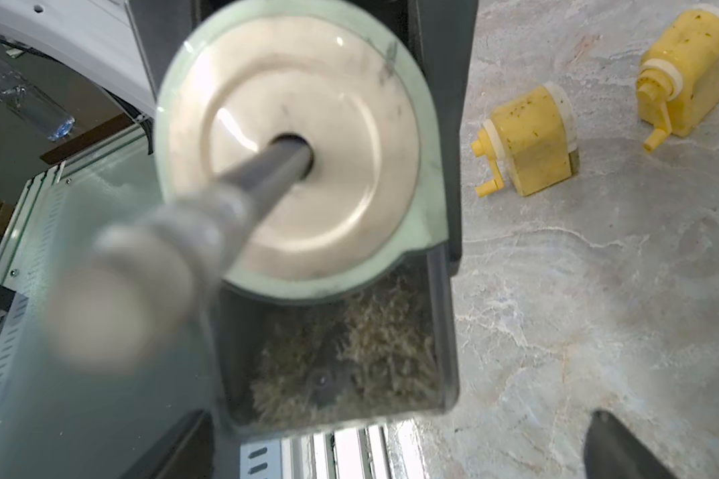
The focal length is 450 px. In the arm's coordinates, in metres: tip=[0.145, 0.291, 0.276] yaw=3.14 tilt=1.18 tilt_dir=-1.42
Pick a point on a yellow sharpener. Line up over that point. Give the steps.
Yellow sharpener: pixel (525, 141)
Spot straight below the gripper: (409, 434)
Offset right in the picture ≈ 0.036 m
Offset up in the picture ≈ 0.240 m
Picture right, in the arm's axes = (cos(yaw), sin(yaw)) = (cos(3.14), sin(3.14)) = (-1.000, 0.002)
Picture up, in the arm's axes = (-sin(yaw), cos(yaw)) = (-0.002, -1.000)
Move = offset right × picture right + offset up × picture up = 0.036 × (-1.000, 0.002) + 0.240 × (-0.002, -1.000) = (-0.036, -0.240) m
New position = tip + move = (0.145, 0.291) + (-0.036, -0.240) = (0.109, 0.051) m
Distance to move = √((-0.036)² + (-0.240)²) = 0.243 m
Lined up before the move (within 0.02 m)? 0.243 ≥ 0.02, so no
